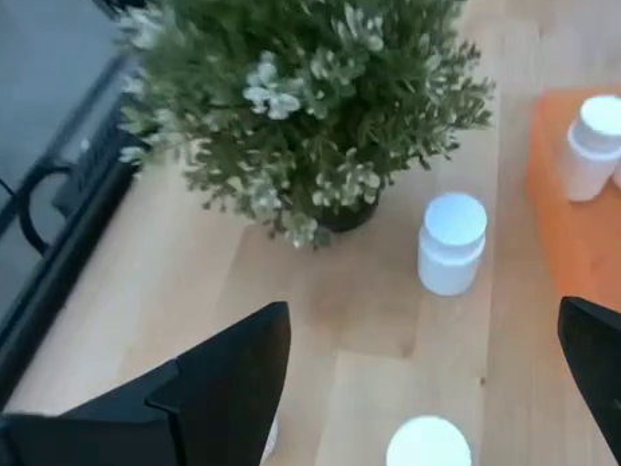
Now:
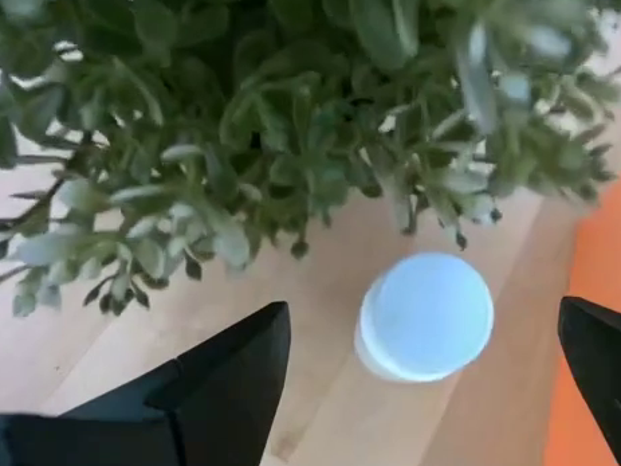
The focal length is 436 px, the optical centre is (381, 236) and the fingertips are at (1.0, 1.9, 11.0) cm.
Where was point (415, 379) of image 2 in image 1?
[460, 263]
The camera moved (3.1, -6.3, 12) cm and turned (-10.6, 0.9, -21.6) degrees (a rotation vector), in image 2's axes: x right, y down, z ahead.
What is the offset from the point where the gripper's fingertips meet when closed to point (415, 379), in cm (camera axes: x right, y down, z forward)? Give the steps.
Match in image 1: (460, 263)
Lens distortion: small
With the camera's turn undone = (460, 263) rotated by (10.6, -0.9, 21.6) degrees = (453, 210)
Disparity in y = 210 - 379 = -169 px
Pixels from centre = 210 - 236 = -26 px
Depth = (focal length * move down - pixels from centre * move ahead) / disparity = (436 * (-6.3) - (-26) * 12) / (-169) = (-2746.8 - (-312)) / (-169) = -2434.8 / (-169) = 14.4 cm
Right of the camera = (x - centre x) * depth / focal length = (415 - 381) * 14.4 / 436 = 1.1 cm
Down from the camera = (y - centre y) * depth / focal length = (379 - 236) * 14.4 / 436 = 4.7 cm
From the fingertips = (right, down, depth) - fingertips = (1.1, 4.7, 14.4) - (1.0, 1.9, 11.0) = (0.1, 2.8, 3.4) cm
Between the fingers? no
